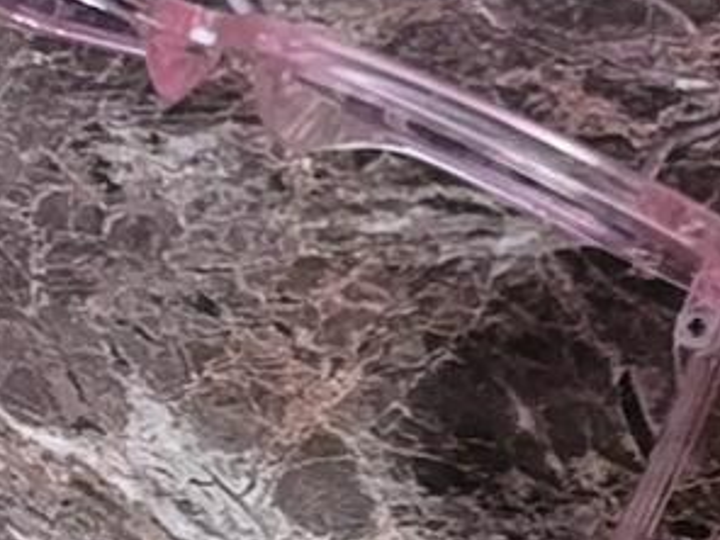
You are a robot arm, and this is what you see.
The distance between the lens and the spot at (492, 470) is 11.8 centimeters.
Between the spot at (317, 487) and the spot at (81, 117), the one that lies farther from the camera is the spot at (81, 117).
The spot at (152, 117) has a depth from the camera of 14.4 centimeters.
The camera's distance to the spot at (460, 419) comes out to 12.0 centimeters.
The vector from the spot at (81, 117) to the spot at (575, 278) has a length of 9.5 centimeters.
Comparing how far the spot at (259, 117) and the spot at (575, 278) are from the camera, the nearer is the spot at (575, 278).
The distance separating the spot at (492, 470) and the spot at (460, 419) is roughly 0.9 centimeters.
